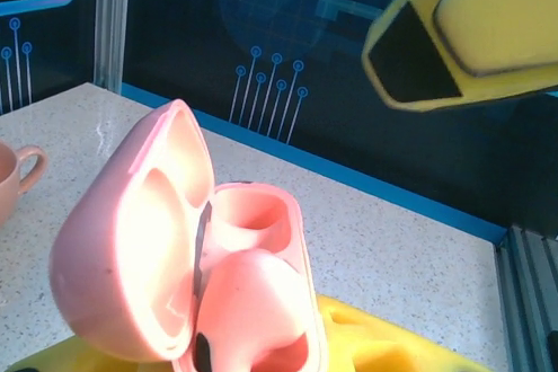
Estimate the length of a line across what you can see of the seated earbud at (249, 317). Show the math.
Physical span: about 1.4 cm
Endpoints: (198, 312), (306, 323)
Span in the image = sqrt((306 - 198)^2 + (323 - 312)^2) = 109 px
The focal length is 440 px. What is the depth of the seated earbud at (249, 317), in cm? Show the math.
Distance = focal length * physical span / span in the image = 440 * 1.4 / 109 = 5.7 cm
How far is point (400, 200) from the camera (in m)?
0.68
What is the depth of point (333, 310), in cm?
7.9
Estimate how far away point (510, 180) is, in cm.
63.0
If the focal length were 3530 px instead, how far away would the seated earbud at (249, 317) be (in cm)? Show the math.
Distance = focal length * physical span / span in the image = 3530 * 1.4 / 109 = 45.3 cm
